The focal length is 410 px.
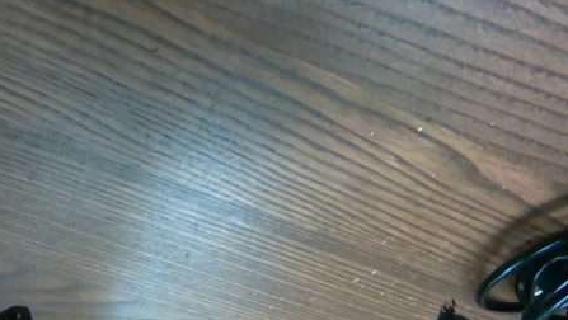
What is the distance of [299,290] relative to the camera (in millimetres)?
229

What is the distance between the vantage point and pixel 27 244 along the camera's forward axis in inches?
7.80

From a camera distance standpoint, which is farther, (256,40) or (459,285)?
(459,285)

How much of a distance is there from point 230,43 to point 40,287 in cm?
17.8

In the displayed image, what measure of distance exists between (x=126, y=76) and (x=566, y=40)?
0.161 metres

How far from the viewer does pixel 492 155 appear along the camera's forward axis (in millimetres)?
187

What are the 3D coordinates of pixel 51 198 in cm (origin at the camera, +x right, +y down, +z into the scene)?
(-11.0, 1.8, 18.3)

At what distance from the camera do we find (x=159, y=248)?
0.205 metres

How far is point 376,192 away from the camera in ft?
0.637

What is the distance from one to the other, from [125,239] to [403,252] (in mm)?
143

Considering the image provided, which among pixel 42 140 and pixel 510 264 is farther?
pixel 510 264

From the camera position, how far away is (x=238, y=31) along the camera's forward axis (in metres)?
0.149

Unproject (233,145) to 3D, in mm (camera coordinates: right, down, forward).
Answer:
(-22, -6, 175)

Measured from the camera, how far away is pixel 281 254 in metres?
0.213

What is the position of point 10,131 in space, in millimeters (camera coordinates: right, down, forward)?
(-115, -12, 163)

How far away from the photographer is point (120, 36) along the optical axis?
5.76 inches

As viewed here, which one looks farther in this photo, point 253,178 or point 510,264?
point 510,264

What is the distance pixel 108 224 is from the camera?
0.194 meters

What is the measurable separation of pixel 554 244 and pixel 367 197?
9.8 cm

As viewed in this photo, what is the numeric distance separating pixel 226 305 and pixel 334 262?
0.069m

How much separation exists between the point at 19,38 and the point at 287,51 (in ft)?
0.323

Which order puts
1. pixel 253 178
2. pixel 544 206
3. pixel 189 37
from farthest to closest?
pixel 544 206 > pixel 253 178 > pixel 189 37

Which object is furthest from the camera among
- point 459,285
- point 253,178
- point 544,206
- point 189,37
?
point 459,285
